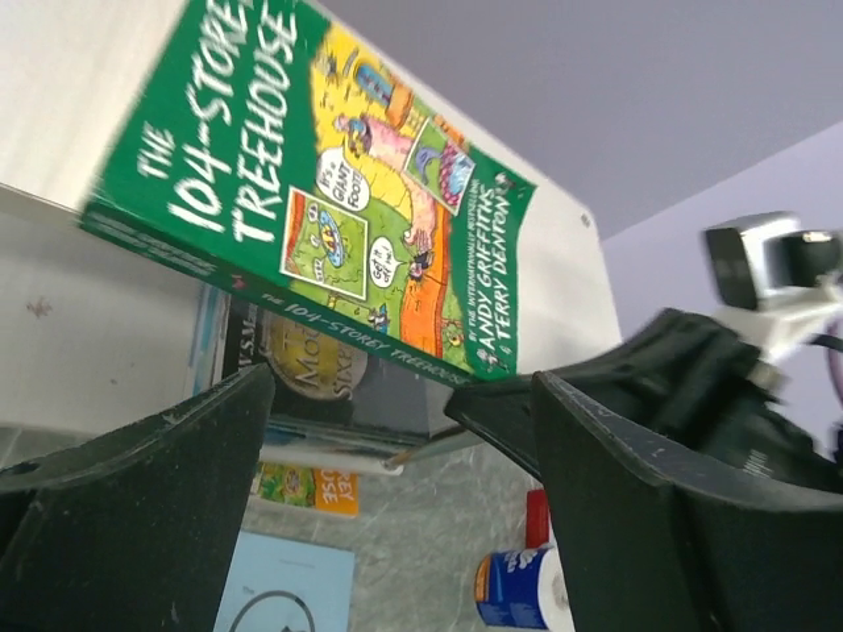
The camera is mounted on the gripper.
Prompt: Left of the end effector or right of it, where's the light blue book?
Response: left

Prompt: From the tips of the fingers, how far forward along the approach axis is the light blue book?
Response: 0.03 m

